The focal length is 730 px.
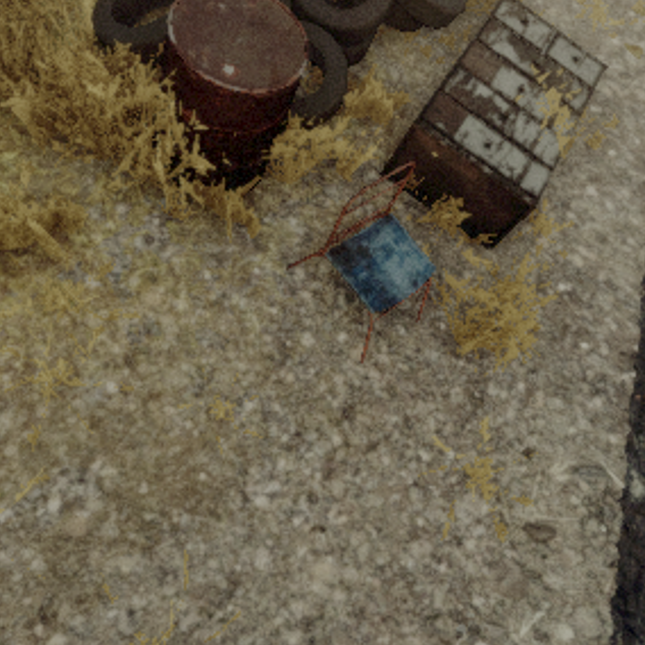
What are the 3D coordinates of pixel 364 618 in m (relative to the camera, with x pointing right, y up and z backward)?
(0.20, -1.23, -3.16)

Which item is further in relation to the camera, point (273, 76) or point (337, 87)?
point (337, 87)

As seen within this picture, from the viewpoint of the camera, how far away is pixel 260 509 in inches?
126

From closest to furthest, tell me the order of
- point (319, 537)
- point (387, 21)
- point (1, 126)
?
point (319, 537), point (1, 126), point (387, 21)

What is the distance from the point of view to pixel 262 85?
2.95 metres

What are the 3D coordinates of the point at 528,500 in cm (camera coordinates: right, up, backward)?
(100, -84, -345)

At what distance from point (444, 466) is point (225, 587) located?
108 cm

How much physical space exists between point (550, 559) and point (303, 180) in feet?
7.47

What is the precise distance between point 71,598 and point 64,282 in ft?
4.24

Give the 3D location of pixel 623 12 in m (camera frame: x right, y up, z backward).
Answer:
(2.33, 2.40, -5.21)

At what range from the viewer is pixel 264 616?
306 centimetres

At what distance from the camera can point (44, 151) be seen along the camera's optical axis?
11.7ft

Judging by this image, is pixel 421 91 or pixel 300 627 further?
pixel 421 91

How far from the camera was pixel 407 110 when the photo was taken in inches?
168

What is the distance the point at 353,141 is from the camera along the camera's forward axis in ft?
13.3

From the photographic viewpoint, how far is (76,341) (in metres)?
3.23

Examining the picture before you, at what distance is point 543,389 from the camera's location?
12.5 ft

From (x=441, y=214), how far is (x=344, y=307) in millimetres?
794

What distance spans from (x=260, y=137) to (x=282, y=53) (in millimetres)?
397

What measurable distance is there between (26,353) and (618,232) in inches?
131

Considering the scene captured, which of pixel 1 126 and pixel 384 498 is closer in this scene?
pixel 384 498

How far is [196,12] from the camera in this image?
2.99m

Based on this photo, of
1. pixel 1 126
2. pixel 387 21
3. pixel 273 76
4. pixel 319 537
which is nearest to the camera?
pixel 273 76
